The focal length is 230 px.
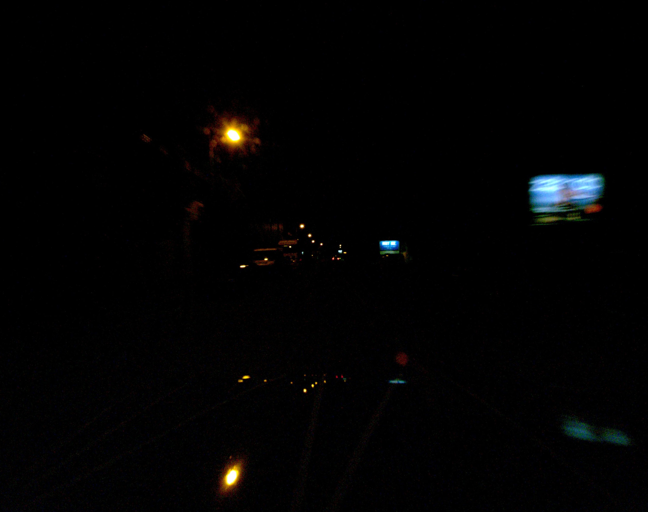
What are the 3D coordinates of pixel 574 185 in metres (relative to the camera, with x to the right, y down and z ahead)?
(12.50, -3.68, 11.41)

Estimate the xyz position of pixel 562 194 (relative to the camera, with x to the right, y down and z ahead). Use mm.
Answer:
(11917, -3190, 11416)

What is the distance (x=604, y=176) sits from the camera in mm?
11326

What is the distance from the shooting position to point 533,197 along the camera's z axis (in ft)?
37.5

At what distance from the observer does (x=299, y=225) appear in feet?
189

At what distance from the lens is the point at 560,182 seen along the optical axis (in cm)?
1140

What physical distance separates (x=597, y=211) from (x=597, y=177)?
1653 mm

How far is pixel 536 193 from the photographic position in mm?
11391

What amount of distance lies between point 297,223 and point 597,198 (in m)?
51.0

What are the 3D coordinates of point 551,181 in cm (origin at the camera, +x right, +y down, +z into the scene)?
(1136, -389, 1143)

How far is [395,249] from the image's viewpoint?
142ft

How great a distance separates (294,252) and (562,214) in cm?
2113

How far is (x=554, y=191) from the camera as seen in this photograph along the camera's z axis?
11.4 m

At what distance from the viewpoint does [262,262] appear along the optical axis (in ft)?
50.9

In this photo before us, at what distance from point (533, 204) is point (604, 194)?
351cm

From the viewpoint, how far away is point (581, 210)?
37.5 feet
